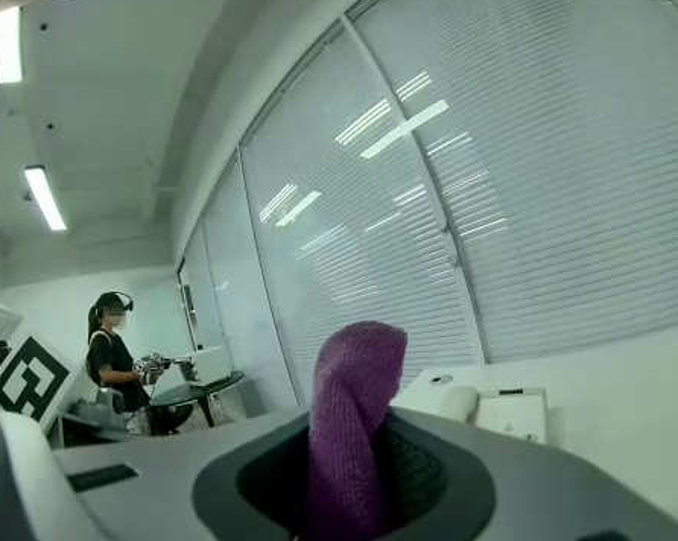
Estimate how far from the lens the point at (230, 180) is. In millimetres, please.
1711
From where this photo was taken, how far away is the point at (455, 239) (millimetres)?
632
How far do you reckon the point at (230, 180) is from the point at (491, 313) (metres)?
1.933
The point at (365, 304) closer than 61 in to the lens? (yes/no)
Yes.
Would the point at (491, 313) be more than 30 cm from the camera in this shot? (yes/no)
Yes.
